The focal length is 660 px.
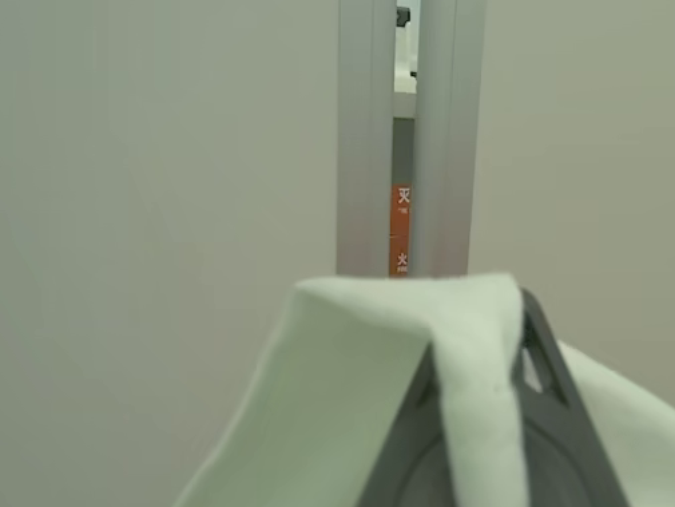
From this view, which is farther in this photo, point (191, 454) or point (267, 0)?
point (191, 454)

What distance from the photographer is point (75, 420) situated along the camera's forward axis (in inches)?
14.94

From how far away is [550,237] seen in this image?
15.76 inches

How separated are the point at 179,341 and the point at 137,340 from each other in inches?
0.84

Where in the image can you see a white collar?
(337, 418)

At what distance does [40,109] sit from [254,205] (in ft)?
0.362

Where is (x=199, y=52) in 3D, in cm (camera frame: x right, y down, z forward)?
(-6.9, -10.3, 35.8)

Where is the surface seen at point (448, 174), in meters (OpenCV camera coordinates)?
(0.066, -0.047, 0.388)

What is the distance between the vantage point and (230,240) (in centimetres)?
37.5

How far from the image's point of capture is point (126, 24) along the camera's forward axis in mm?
352

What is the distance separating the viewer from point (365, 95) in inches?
14.66

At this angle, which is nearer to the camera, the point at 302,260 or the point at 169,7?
the point at 169,7

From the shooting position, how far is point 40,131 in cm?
35.4

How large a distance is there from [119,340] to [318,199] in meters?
0.130

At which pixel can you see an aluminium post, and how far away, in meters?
[449,47], 0.378 meters

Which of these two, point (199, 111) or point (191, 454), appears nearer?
point (199, 111)

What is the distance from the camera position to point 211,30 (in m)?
0.357

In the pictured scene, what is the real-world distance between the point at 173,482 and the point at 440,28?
303 millimetres

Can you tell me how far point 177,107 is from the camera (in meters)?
0.361
